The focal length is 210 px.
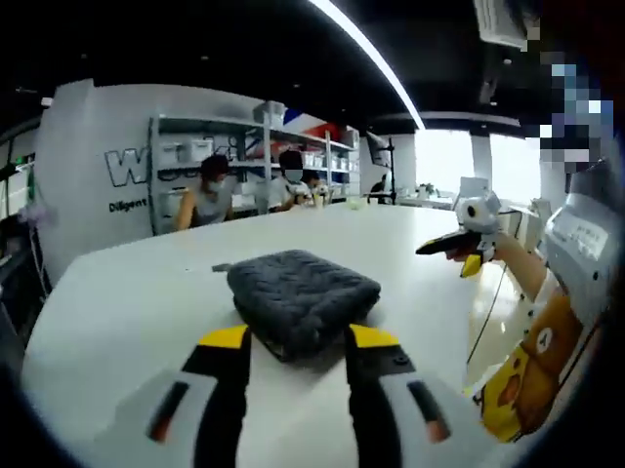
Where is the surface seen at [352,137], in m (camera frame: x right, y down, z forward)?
(1.282, -2.756, 5.372)

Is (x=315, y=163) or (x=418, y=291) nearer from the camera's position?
(x=418, y=291)

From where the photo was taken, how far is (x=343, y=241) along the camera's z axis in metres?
0.708

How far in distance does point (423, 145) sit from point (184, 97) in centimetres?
619.6

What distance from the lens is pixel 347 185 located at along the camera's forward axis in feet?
17.074

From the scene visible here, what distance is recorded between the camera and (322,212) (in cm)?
144.5

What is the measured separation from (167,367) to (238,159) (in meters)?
3.686

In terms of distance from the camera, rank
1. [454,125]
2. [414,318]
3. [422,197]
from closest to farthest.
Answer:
[414,318] < [422,197] < [454,125]

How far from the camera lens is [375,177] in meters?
5.814

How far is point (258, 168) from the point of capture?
3540mm

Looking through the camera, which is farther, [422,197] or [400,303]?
[422,197]

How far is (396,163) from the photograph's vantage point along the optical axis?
588.7 centimetres

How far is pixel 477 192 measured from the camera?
152.74 inches

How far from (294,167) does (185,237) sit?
1.555 meters

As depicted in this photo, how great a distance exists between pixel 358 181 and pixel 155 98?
5.314 meters

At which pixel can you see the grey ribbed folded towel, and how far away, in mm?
[303,297], 241 mm

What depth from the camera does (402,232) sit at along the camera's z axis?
0.803 meters

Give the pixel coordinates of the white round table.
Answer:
[127, 292]

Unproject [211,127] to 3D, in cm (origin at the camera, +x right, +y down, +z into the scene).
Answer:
(-138.3, -154.1, 245.7)
